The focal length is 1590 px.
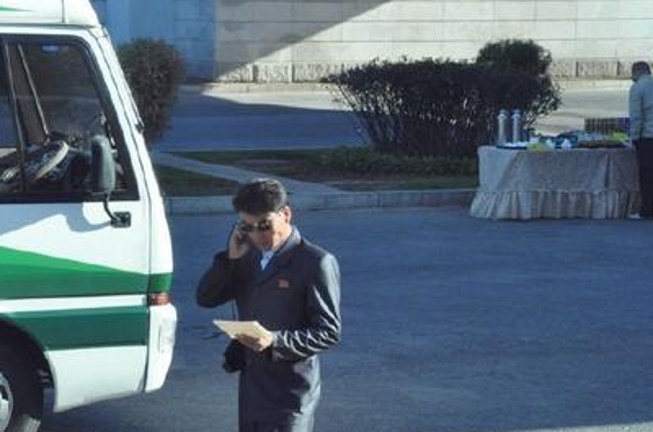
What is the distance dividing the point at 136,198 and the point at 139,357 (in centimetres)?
80

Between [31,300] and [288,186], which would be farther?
[288,186]

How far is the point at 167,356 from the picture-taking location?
8.03 metres

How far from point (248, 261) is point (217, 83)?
32.3 meters

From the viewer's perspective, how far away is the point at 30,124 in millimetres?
7786

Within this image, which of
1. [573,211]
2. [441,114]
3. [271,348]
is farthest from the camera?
[441,114]

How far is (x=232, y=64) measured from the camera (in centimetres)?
3838

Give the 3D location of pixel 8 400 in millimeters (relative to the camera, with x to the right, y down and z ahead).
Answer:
(-1557, 905, 7748)

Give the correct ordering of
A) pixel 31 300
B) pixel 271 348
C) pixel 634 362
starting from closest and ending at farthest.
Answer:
pixel 271 348 < pixel 31 300 < pixel 634 362

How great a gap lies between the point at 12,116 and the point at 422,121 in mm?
13505

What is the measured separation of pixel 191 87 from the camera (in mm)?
37808

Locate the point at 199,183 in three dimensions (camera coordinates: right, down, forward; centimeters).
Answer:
(-152, -39, 1906)

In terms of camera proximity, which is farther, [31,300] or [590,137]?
[590,137]

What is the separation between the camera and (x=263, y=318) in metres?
5.85

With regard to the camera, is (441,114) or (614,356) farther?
(441,114)

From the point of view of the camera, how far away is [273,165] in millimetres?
21656

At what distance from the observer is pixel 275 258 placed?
5839 mm

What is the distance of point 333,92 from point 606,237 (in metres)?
18.3

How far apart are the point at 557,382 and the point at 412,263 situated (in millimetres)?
4673

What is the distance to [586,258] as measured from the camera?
1509cm

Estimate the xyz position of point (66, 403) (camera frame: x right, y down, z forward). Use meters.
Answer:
(-1.29, 0.93, 7.85)

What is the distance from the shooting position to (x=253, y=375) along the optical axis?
5838 millimetres

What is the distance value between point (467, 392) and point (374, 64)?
39.8ft
